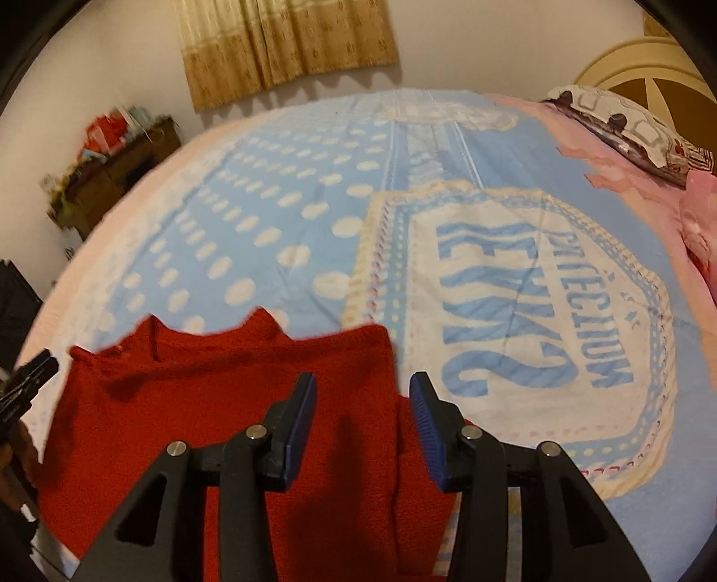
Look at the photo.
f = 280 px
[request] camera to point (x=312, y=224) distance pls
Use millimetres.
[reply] 269 millimetres
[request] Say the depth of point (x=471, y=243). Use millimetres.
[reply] 222 millimetres
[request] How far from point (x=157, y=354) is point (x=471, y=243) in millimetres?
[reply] 295 millimetres
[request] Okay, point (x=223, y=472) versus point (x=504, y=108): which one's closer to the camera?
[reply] point (x=223, y=472)
